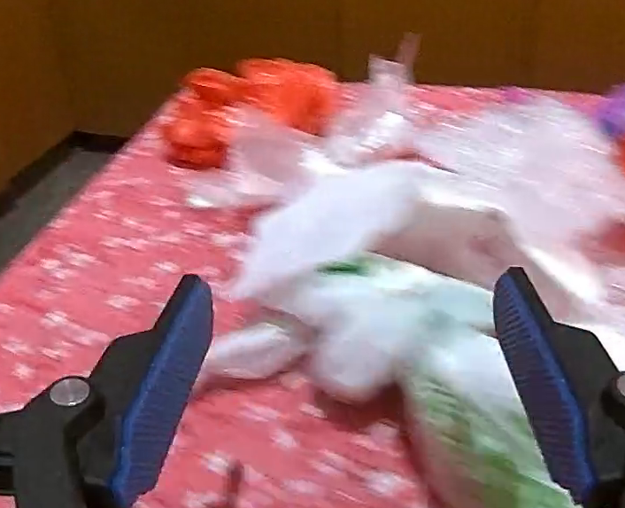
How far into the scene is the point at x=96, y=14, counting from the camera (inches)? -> That's 45.7 inches.
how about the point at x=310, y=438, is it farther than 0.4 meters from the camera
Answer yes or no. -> No.
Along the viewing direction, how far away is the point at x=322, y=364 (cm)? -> Looks like 20.4 centimeters.
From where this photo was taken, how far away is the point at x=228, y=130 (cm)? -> The point at x=228, y=130 sits about 36.3 centimeters away.
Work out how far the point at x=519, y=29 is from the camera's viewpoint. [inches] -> The camera is 36.2 inches from the point at x=519, y=29.
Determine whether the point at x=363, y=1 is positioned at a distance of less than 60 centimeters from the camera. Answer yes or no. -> No.
